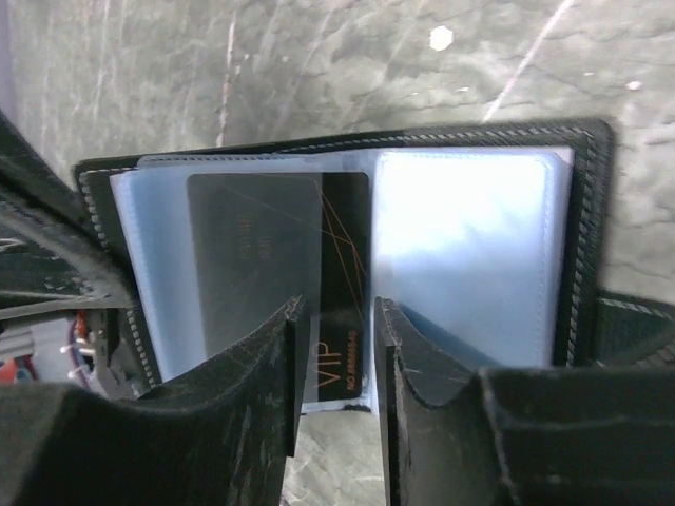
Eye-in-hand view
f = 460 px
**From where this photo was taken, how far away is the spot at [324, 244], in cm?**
The camera is 14.4 cm from the spot at [324, 244].

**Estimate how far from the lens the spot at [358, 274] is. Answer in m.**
Roughly 0.149 m.

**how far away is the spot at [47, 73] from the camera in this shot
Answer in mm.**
Roughly 454 mm.

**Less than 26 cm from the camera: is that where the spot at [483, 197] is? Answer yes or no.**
yes

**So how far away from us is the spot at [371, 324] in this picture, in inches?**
The spot at [371, 324] sits about 6.2 in away.

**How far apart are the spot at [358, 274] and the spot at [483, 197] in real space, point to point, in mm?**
Approximately 51 mm.

